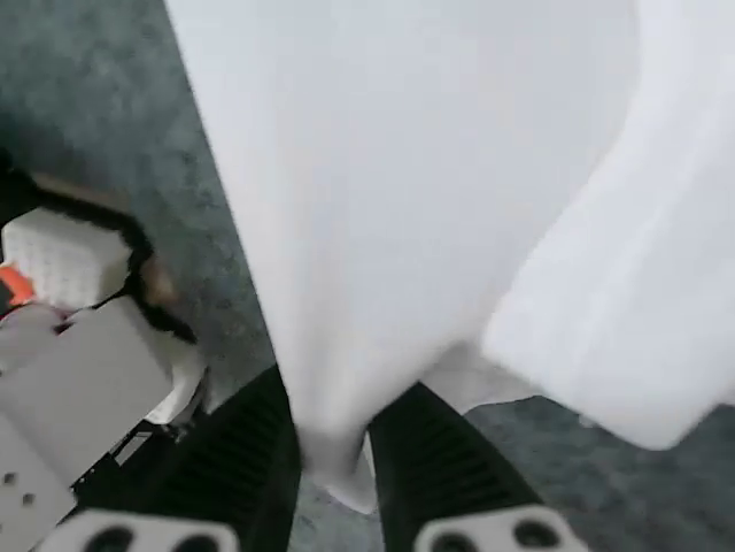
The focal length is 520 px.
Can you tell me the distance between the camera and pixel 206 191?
168 millimetres

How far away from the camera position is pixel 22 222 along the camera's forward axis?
0.205 metres

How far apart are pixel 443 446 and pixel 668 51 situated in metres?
0.083

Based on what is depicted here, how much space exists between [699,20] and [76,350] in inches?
7.52

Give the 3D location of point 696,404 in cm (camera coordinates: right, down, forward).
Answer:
(7.8, 3.1, 12.8)

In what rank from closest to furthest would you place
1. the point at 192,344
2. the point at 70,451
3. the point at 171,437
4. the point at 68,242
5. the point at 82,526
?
the point at 82,526 < the point at 70,451 < the point at 68,242 < the point at 192,344 < the point at 171,437

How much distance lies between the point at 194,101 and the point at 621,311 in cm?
12.8

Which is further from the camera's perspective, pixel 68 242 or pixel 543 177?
pixel 68 242

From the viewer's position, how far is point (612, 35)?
3.66 inches

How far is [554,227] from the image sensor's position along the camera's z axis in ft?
0.378

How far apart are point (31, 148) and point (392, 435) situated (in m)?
0.187

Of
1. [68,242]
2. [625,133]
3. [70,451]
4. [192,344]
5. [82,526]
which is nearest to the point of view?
[82,526]

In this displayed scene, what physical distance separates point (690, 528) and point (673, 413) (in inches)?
1.80

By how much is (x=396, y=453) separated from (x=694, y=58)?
0.294ft

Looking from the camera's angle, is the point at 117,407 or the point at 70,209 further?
the point at 70,209

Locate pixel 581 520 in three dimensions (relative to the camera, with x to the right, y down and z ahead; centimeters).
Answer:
(6.6, 8.0, 17.0)

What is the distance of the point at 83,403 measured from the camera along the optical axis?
6.83 inches

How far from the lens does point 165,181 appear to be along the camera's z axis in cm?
17.4

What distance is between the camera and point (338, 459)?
0.119m

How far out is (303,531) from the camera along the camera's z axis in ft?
0.913

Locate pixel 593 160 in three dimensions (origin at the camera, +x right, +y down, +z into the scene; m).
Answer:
(0.044, -0.024, 0.106)

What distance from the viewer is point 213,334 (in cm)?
21.1
